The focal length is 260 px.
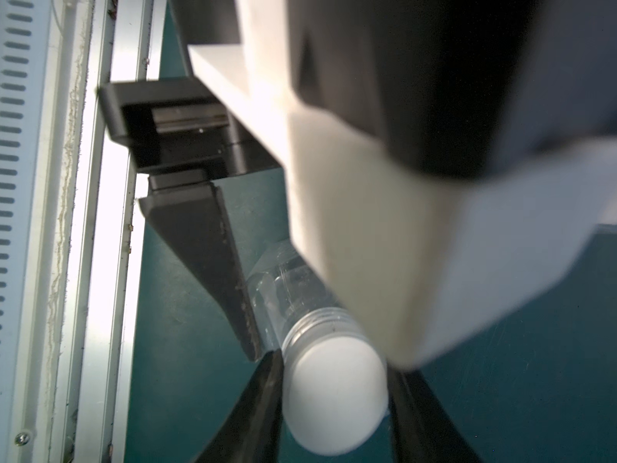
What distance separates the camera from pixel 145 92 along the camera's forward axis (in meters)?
0.071

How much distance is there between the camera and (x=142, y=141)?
2.99 inches

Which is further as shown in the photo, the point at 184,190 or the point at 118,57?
the point at 118,57

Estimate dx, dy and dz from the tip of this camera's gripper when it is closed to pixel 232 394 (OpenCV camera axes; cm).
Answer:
(-7.9, 9.9, 16.5)

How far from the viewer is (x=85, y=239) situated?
0.246 metres

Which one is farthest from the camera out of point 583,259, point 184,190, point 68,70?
point 583,259

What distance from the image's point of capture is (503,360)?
0.930 feet

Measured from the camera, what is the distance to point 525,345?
28.5 cm

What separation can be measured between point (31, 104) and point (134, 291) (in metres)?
0.173

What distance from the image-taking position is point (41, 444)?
25.0 centimetres

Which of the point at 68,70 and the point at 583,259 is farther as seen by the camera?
the point at 583,259

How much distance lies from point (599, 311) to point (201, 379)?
0.451 meters

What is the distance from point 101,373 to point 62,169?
171 millimetres

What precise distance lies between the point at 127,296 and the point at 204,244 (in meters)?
0.215

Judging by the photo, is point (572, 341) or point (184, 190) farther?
point (572, 341)

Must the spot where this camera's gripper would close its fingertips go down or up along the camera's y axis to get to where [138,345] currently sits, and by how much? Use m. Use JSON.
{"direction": "down", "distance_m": 0.051}

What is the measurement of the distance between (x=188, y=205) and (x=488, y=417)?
0.373 m

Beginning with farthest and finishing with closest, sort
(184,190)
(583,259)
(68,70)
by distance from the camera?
(583,259) → (68,70) → (184,190)

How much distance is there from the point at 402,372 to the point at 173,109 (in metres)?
0.097

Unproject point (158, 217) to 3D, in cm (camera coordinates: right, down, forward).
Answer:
(-4.3, -0.4, 7.9)

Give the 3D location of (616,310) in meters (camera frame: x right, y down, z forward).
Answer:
(0.374, 0.090, 0.293)

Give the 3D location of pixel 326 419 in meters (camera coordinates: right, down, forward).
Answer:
(0.006, 0.055, 0.085)

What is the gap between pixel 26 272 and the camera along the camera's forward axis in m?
0.243

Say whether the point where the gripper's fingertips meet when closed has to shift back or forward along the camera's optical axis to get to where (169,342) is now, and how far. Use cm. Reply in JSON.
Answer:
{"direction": "forward", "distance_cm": 15.8}

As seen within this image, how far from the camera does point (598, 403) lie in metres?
0.299

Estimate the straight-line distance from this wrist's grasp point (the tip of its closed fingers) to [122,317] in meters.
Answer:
0.234

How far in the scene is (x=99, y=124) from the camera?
242mm
